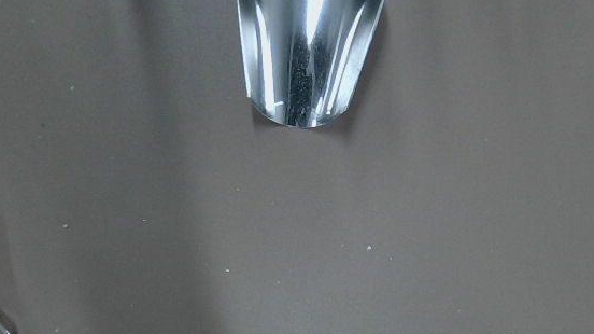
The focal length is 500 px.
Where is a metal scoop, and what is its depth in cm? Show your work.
Position in the image: (309, 41)
Opposite edges: (241, 52), (368, 52)
Apparent size = 368 − 241 = 127 px
Real size ≈ 8.2 cm
Depth = focal length × real size ÷ apparent size = 500 × 8.2 ÷ 127 = 32.3 cm
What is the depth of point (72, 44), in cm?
34.0
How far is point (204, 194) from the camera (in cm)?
35.0
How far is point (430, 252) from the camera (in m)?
0.36
